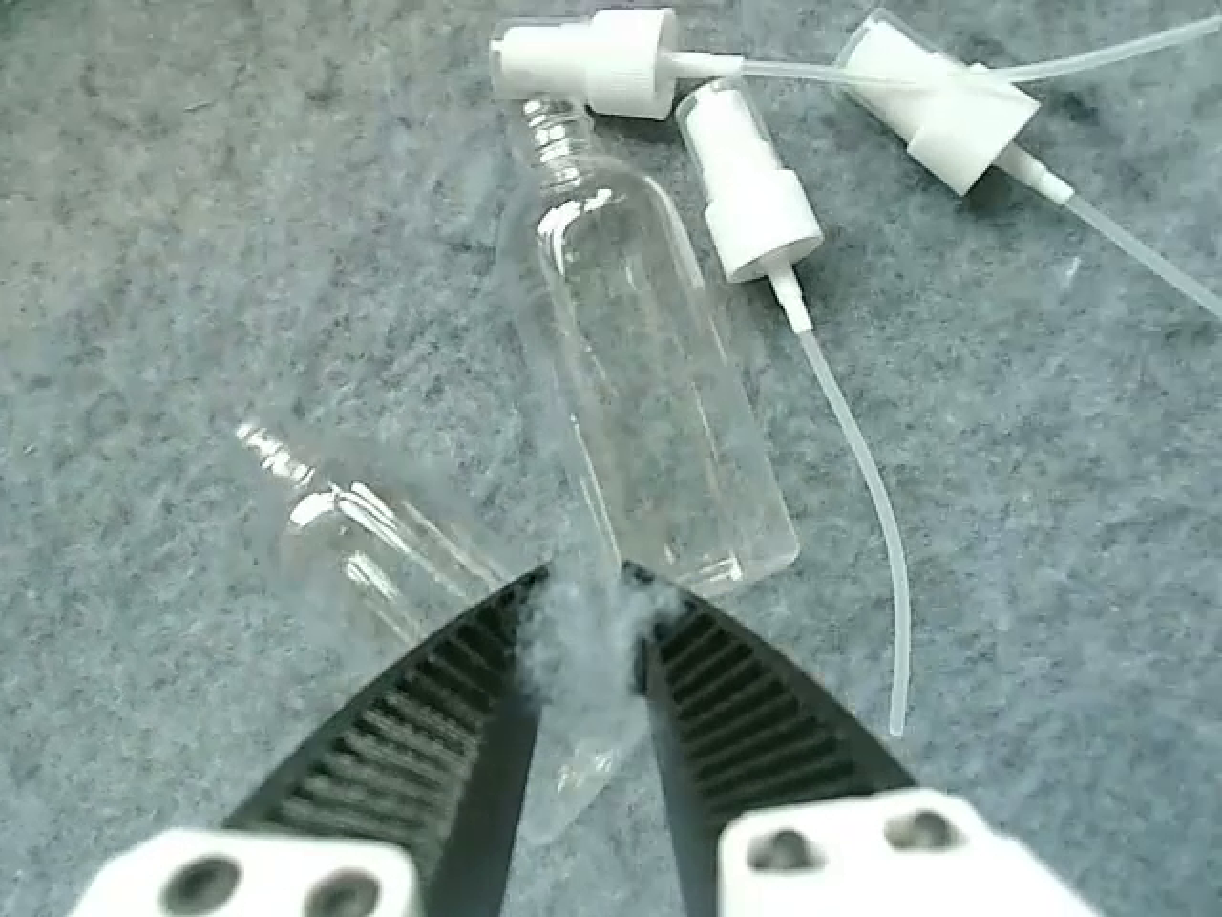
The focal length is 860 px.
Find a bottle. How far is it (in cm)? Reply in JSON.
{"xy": [669, 463], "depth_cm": 20.8}
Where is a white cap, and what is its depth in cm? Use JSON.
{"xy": [604, 62], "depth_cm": 19.1}
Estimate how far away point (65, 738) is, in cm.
23.0
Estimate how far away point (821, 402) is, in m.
0.202
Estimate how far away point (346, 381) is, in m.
0.220
